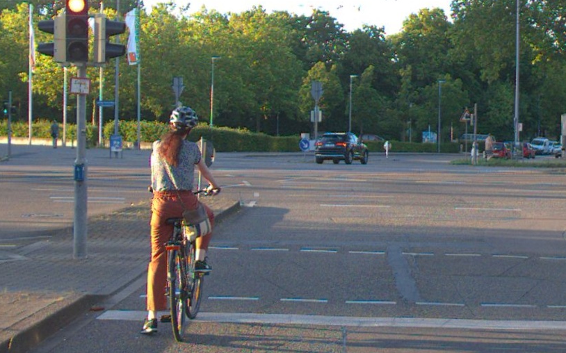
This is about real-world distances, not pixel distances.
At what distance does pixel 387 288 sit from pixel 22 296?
394cm

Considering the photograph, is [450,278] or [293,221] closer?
[450,278]

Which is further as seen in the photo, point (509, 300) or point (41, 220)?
point (41, 220)

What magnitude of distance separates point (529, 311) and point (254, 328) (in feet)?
9.38

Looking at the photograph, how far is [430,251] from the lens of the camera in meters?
16.1

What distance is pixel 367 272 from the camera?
45.2ft

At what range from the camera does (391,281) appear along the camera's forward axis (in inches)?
504

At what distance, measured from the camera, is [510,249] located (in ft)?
54.7

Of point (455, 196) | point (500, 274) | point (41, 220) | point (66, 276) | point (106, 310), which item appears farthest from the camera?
point (455, 196)

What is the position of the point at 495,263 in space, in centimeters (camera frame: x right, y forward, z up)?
(281, 1474, -111)

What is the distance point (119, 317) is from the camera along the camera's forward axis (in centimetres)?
1009

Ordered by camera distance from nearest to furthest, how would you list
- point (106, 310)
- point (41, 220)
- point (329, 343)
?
1. point (329, 343)
2. point (106, 310)
3. point (41, 220)

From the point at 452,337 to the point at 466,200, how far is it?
18.1 meters

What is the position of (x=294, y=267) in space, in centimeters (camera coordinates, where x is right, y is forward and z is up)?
(15, 1383, -107)

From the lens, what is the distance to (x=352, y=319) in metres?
10.1

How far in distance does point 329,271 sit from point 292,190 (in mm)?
16243

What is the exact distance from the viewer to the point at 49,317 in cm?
923

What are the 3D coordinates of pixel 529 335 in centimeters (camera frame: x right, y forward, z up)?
(208, 937, -128)

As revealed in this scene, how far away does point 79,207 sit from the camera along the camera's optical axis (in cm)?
2396

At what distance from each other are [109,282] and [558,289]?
4.90 meters

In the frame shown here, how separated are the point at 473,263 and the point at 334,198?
1251 centimetres

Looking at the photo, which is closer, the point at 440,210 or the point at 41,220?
the point at 41,220

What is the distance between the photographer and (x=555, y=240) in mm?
18319
